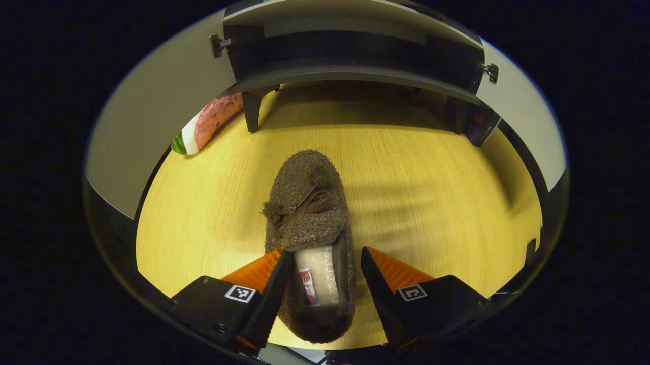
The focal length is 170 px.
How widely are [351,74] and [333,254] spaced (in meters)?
0.257

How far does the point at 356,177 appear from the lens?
0.226 m

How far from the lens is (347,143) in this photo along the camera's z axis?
0.265 metres

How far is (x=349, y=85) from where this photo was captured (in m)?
0.413

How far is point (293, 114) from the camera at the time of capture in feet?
1.068

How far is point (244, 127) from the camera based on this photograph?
31.6 cm

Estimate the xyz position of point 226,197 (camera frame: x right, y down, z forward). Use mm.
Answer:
(-151, 24, 217)

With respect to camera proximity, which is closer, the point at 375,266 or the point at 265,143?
the point at 375,266

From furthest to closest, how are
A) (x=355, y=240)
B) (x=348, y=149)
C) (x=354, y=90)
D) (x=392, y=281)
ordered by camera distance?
(x=354, y=90) > (x=348, y=149) > (x=355, y=240) > (x=392, y=281)

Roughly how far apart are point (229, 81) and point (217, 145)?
0.565ft

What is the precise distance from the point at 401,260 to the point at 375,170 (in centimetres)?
14.8

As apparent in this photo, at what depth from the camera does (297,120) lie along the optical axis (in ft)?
1.019

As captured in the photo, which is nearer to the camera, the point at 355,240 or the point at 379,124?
the point at 355,240

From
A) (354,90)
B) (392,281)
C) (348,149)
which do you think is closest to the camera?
(392,281)

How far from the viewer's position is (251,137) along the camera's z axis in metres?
0.292

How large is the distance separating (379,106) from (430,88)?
162 mm

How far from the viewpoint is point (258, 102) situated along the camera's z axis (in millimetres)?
261

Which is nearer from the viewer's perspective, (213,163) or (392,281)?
(392,281)

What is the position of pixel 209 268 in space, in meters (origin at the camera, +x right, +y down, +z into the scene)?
(-0.161, 0.135, 0.153)

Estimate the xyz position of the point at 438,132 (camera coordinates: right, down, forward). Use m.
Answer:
(0.253, -0.130, 0.282)

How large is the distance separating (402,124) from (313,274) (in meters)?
0.336

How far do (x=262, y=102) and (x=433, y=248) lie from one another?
52.4 centimetres

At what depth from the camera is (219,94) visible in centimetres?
16.3
